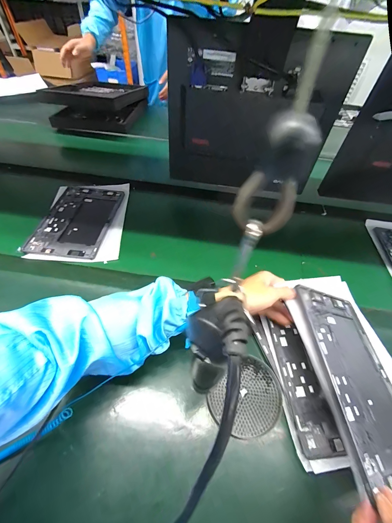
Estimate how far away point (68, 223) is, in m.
0.589
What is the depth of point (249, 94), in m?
0.493
